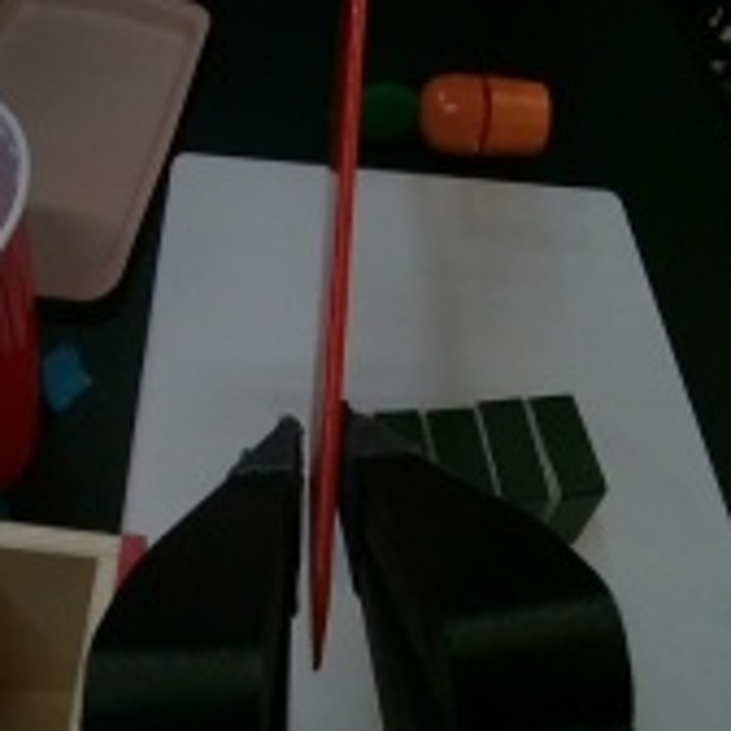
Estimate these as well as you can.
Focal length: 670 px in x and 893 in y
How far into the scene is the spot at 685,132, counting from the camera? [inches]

Looks like 16.2 in.

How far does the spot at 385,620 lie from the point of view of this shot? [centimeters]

The depth is 11.5 cm.

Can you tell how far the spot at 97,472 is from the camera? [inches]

It's roughly 9.9 in from the lens.

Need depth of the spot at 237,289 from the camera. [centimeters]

Somewhere near 29.8 cm.

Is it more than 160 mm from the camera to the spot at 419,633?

no

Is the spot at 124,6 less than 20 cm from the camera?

no

